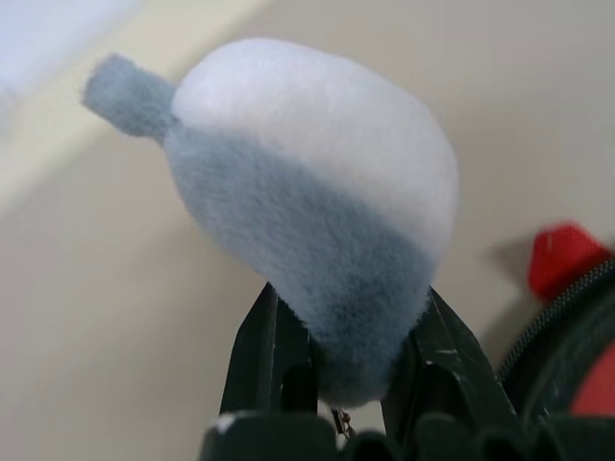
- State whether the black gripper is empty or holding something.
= The gripper is holding something between its fingers.
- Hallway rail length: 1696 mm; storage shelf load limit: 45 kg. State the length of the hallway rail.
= 1696 mm
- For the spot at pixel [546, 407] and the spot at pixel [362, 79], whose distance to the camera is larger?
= spot at pixel [546, 407]
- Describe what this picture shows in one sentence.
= A black gripper holds a fuzzy white and blue-grey plush object above a pale surface, with a red item and a dark, round-edged object with red on it at the right.
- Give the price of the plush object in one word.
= Unknown
